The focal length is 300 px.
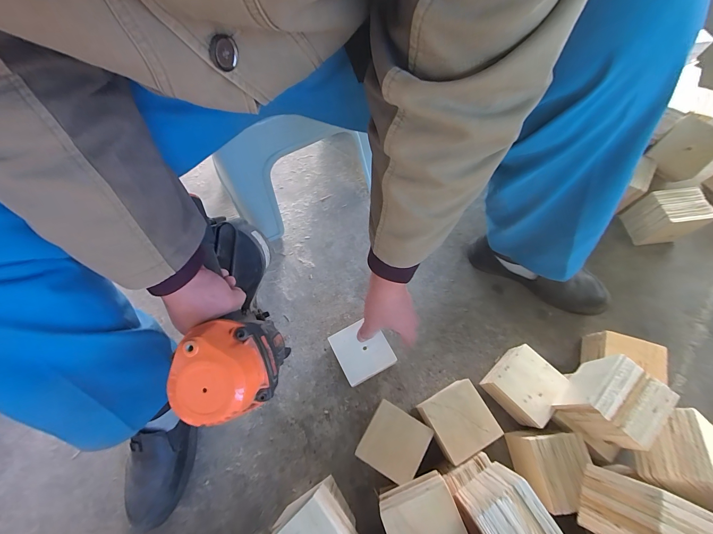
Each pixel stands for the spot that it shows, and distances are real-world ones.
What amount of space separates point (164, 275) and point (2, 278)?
0.136 meters

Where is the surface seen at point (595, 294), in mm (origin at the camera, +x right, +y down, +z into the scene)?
(478, 55, 608)

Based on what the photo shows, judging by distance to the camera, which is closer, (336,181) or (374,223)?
(374,223)

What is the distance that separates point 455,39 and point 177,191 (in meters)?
0.311

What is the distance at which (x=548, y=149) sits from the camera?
295 millimetres

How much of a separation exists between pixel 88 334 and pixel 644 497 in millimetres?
710

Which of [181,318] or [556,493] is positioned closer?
[181,318]

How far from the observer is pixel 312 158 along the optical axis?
80.7 centimetres

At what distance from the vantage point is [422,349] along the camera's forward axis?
61.7 cm

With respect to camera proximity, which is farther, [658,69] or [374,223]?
[374,223]

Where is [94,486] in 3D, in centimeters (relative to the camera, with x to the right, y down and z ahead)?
(-45.9, 38.5, 53.2)

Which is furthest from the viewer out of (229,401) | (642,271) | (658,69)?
(642,271)

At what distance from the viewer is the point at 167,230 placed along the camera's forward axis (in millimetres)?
314

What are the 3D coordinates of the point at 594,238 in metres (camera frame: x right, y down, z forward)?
(0.323, -0.038, 0.411)

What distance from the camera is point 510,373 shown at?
0.522 m

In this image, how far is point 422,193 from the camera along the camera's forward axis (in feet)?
0.975

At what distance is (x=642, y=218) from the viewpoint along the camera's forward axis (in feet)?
2.248

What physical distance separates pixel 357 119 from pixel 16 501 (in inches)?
33.60

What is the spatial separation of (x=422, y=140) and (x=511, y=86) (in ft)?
0.230

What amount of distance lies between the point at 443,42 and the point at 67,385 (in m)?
0.524

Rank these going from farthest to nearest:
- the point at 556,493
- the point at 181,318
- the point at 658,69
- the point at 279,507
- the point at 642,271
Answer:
the point at 642,271 → the point at 279,507 → the point at 556,493 → the point at 181,318 → the point at 658,69

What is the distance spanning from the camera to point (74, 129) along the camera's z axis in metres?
0.234

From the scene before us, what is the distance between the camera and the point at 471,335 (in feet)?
2.048
